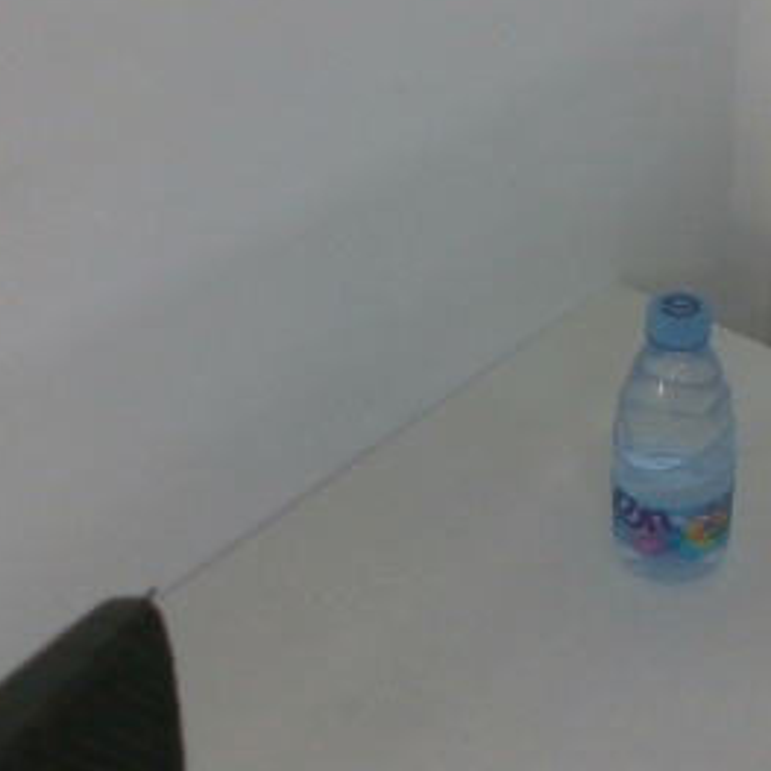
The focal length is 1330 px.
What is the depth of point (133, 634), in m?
0.108
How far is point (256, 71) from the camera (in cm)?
65.7
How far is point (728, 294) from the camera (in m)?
1.092
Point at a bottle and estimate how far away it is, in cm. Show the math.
Pixel: (672, 429)
Edges: (614, 435), (734, 435)
Size in the image = 734 - 614 = 120 px
Physical size ≈ 6.0 cm
Distance = focal length * physical size / size in the image = 1330 * 6.0 / 120 = 66.5 cm
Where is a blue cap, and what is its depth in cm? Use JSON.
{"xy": [678, 321], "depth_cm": 65.0}
